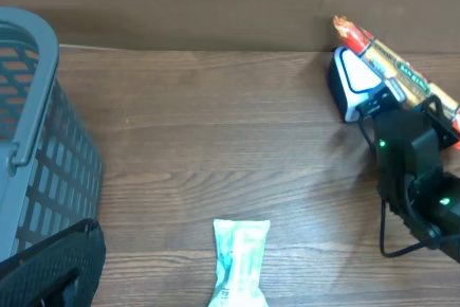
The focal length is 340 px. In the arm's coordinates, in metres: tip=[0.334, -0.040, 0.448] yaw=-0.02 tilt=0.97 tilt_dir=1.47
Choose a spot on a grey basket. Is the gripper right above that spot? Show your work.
Grey basket: at (21, 167)
Spot straight below the gripper: (244, 293)
Gap right in the image ≈ -0.204 m
Gap up in the image ≈ 0.087 m
Image right, in the arm's axes = (cos(yaw), sin(yaw)) = (cos(-0.02), sin(-0.02)) = (1.000, -0.020)
Image up, in the arm's axes = (-sin(yaw), cos(yaw)) = (0.020, 1.000)
Move = gap right · image right + gap up · image up = -0.204 · (1.000, -0.020) + 0.087 · (0.020, 1.000) = (-0.202, 0.091) m
Target = tip + move = (0.334, -0.040) + (-0.202, 0.091) = (0.132, 0.051) m
Distance to move = √((-0.202)² + 0.091²) = 0.222 m
Lined up (within 0.02 m)? 0.222 ≥ 0.02, so no
